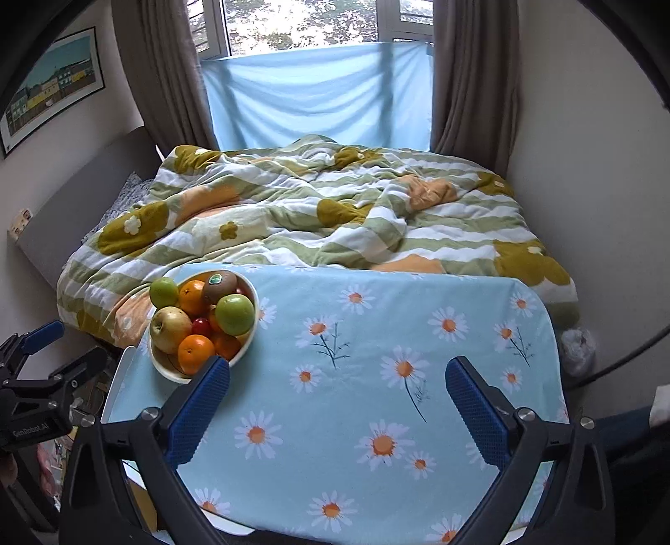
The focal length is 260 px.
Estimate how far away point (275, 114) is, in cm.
124.5
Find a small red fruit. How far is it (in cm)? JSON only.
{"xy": [201, 326], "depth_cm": 33.6}
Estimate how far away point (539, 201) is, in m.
0.808
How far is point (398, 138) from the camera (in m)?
1.312
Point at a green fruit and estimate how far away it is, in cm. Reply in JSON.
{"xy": [235, 313], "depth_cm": 31.1}
